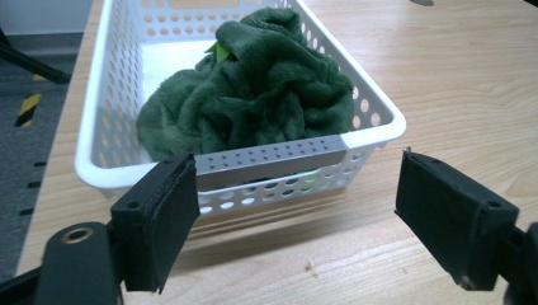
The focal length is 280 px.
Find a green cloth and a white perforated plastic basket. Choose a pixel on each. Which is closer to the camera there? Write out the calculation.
Green cloth: at (268, 97), depth ≈ 19.4 cm
White perforated plastic basket: at (155, 34), depth ≈ 31.5 cm
Compare the depths: 19.4 < 31.5
Closer: green cloth
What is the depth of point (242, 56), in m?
0.167
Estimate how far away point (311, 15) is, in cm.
24.2
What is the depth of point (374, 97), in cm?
17.8
